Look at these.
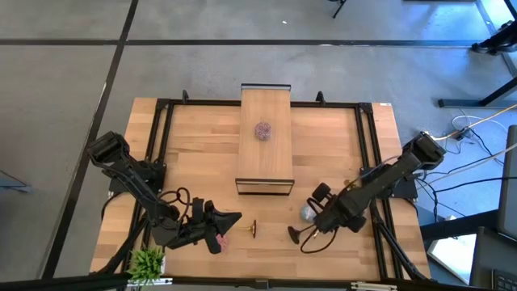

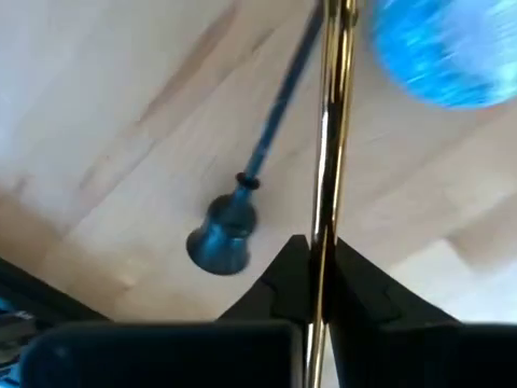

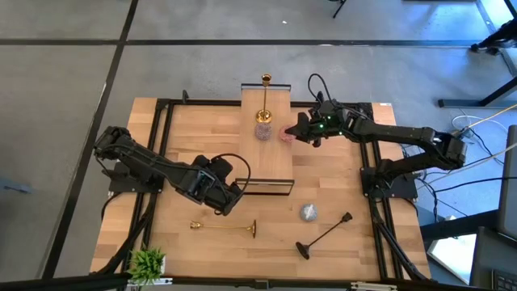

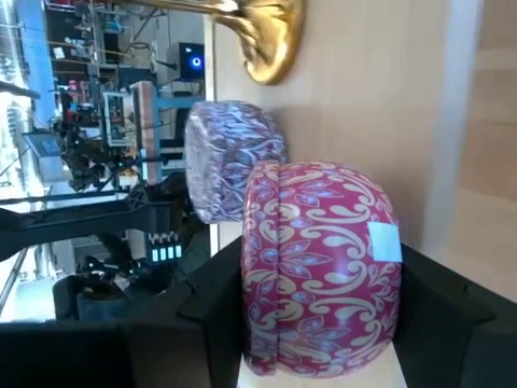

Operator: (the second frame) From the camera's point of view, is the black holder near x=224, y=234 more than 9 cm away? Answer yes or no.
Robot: Yes.
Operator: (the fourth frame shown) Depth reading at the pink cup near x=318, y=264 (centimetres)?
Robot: Maybe 7.6 cm.
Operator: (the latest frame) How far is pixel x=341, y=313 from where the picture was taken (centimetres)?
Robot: It's roughly 7.5 cm from the lens.
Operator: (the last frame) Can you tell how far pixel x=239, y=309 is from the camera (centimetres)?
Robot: Its depth is about 8.3 cm.
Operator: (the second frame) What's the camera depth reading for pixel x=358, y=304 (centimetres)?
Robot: It's 6.6 cm away.
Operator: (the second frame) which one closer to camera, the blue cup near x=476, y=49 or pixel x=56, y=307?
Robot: That's the blue cup near x=476, y=49.
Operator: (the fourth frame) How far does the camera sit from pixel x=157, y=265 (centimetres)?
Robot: About 210.3 cm from the camera.
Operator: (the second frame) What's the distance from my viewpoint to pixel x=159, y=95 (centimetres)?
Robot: 15.3 cm.
